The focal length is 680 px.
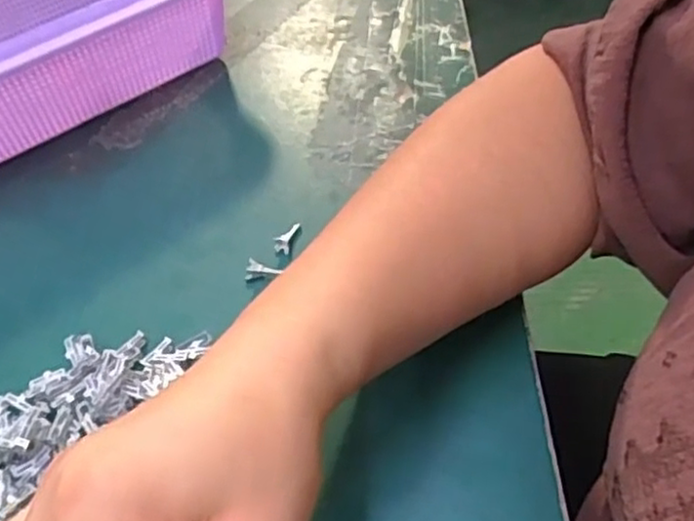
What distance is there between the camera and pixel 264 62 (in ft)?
1.52

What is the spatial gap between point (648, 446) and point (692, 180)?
0.333 ft

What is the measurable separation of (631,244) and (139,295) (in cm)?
23.2

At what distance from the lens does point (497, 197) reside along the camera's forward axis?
0.867 ft

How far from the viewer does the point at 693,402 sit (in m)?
0.22

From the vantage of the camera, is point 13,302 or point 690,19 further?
point 13,302

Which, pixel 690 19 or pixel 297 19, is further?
pixel 297 19

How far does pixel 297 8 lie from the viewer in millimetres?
500

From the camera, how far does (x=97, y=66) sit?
402 millimetres

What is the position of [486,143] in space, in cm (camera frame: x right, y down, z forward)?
(5.7, -4.8, 27.8)

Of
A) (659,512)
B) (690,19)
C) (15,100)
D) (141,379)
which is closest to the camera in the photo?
(659,512)

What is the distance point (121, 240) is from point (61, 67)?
0.11 metres

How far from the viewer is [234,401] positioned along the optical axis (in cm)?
19.2

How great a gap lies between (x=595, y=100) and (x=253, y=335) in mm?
160

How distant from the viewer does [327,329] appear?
220 millimetres

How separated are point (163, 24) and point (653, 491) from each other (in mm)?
352

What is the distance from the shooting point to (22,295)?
351 mm

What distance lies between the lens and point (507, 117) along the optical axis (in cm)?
28.5

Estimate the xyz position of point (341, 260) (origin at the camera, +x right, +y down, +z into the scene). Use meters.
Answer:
(-0.002, 0.000, 0.239)

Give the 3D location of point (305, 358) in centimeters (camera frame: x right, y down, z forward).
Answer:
(-1.3, 3.0, 21.2)

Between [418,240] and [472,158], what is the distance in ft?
0.16

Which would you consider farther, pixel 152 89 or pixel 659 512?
pixel 152 89

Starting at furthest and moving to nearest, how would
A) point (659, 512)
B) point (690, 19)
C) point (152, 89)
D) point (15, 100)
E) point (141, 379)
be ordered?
point (152, 89), point (15, 100), point (141, 379), point (690, 19), point (659, 512)
